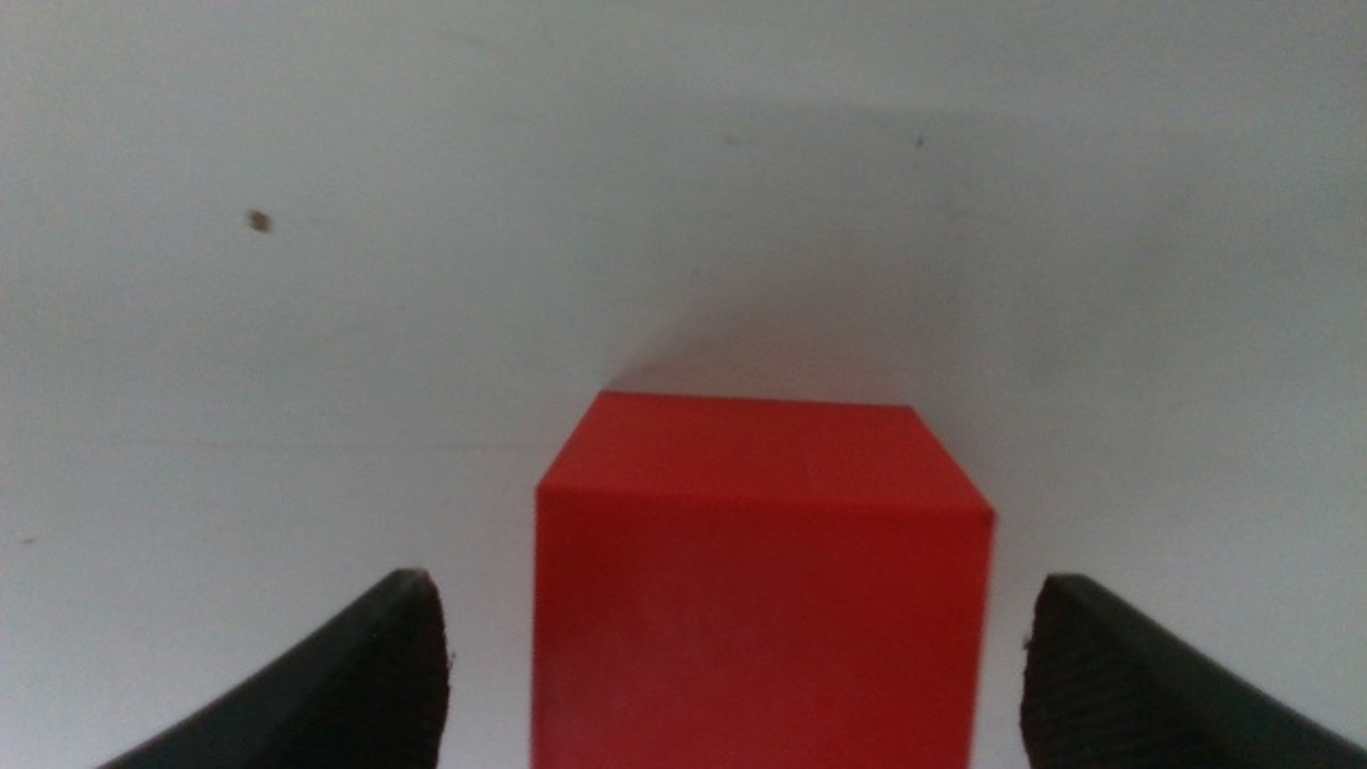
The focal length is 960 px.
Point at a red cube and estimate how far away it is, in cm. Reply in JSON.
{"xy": [765, 526], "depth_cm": 9.6}
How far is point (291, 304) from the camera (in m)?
0.15
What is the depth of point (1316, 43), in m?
0.14
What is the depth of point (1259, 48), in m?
0.14
